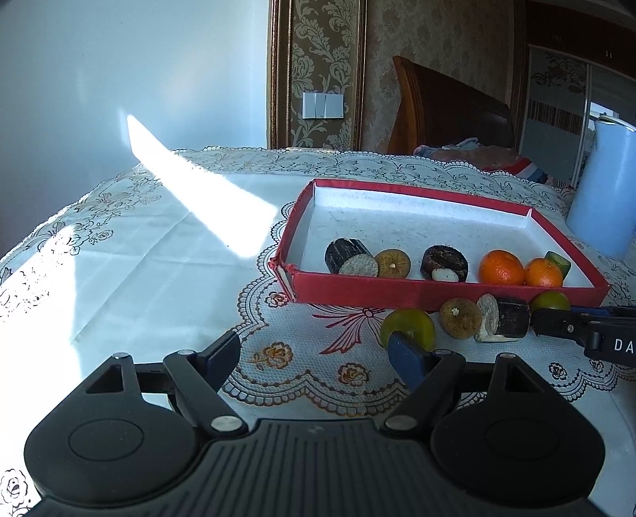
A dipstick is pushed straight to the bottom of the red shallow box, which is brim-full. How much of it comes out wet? 30mm
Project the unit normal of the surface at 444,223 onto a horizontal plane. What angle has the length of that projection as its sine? 3 deg
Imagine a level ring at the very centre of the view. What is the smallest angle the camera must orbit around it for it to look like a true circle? 57 deg
